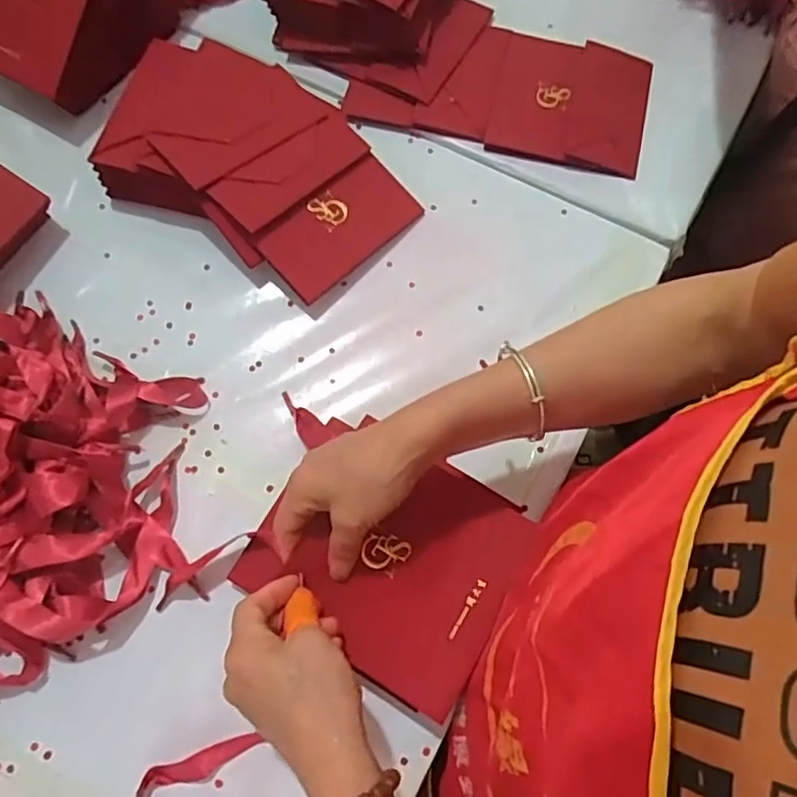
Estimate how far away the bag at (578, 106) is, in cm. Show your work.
Endpoints: (497, 85), (646, 116)
Real size ≈ 14.2 cm
Apparent size = √((646 - 497)² + (116 - 85)²) = 152 px
Focal length ≈ 610 px
Depth = focal length × real size / apparent size = 610 × 14.2 / 152 = 57.0 cm
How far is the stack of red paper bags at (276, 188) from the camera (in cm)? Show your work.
Endpoints: (129, 77), (405, 231)
Real size ≈ 26.3 cm
Apparent size = √((405 - 129)² + (231 - 77)²) = 316 px
Depth = focal length × real size / apparent size = 610 × 26.3 / 316 = 50.8 cm
